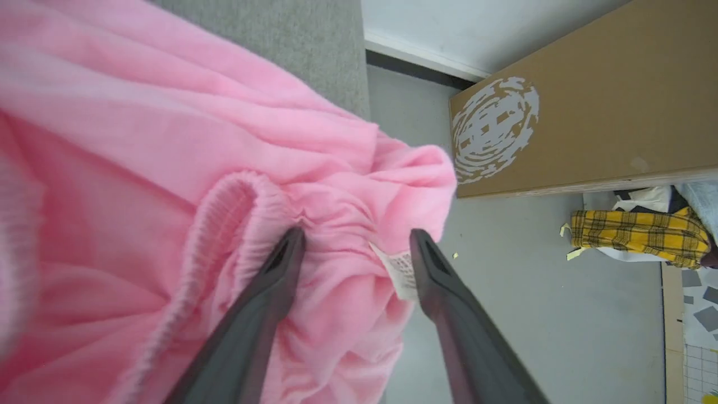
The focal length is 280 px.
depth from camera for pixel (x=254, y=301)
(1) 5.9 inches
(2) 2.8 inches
(2) 2.8 inches
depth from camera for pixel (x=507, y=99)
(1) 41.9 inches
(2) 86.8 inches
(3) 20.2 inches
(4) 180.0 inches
(3) 20.2 inches
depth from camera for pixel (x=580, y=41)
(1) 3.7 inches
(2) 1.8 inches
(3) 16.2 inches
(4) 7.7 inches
(3) 16.2 inches
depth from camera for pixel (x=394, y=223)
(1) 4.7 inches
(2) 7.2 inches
(1) 4.7 inches
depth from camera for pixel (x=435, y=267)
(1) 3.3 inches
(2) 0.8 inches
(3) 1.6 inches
(1) 3.3 inches
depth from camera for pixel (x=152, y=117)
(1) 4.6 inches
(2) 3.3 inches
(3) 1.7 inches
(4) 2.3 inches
(2) 3.3 inches
